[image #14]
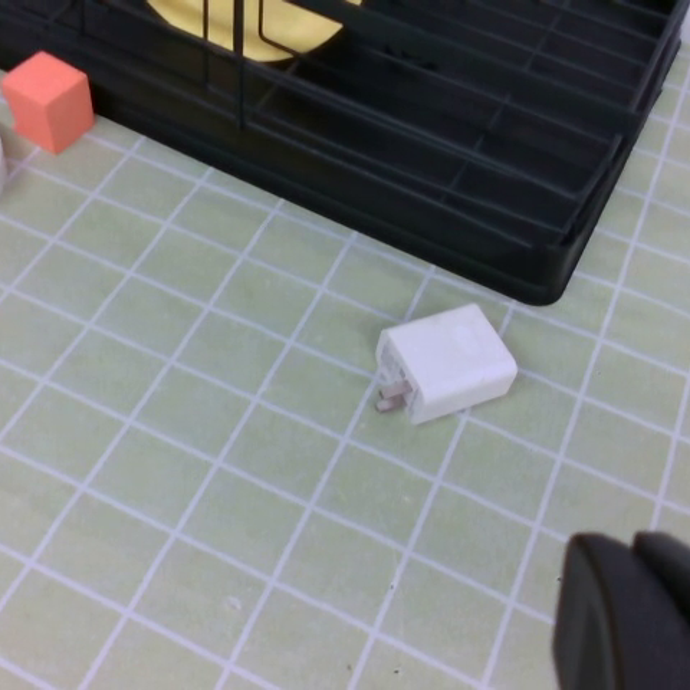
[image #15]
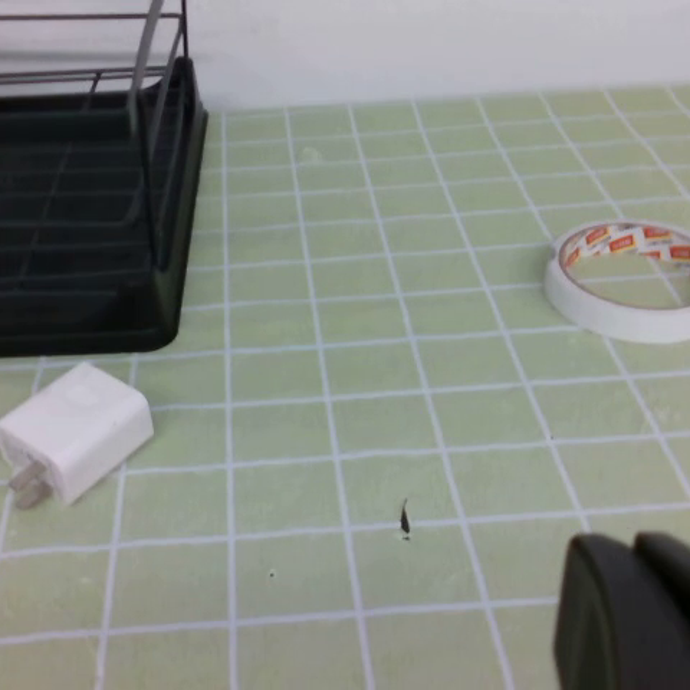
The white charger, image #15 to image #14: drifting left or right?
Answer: right
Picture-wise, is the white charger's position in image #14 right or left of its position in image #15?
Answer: right
